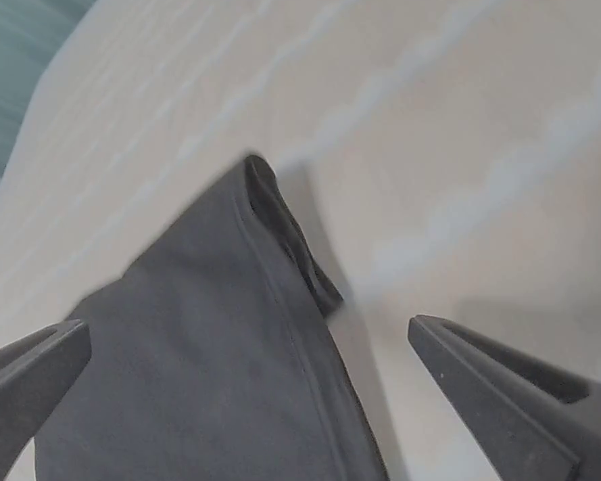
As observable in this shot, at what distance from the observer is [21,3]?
1.039 meters

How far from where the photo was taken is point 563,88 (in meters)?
0.116

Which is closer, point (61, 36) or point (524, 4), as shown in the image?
point (524, 4)

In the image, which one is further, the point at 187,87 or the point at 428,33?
the point at 187,87

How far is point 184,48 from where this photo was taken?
0.309 meters

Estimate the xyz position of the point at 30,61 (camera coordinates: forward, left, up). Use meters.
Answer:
(1.332, 1.408, 0.875)

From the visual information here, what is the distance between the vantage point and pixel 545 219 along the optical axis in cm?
11.5

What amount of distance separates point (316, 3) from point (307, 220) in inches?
6.12

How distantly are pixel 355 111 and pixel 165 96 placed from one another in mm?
214

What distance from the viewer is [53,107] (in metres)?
0.669

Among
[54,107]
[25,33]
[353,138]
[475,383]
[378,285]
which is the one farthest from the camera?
[25,33]

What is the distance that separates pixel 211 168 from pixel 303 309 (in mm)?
126

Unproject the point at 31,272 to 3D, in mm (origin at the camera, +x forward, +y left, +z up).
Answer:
(398, 357, -62)

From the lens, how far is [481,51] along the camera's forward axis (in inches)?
5.44

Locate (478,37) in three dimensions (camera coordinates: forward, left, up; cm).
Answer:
(13.9, -8.7, 8.8)

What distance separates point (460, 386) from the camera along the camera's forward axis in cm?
7.9

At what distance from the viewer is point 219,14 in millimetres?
286

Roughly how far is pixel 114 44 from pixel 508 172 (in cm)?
64.0

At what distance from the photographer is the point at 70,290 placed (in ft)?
1.010

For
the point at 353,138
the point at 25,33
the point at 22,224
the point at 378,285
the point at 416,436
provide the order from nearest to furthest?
the point at 416,436, the point at 378,285, the point at 353,138, the point at 22,224, the point at 25,33

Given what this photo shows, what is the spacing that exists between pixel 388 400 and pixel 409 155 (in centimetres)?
9.9

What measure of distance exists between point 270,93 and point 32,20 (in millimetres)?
1796

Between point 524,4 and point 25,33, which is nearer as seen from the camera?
point 524,4
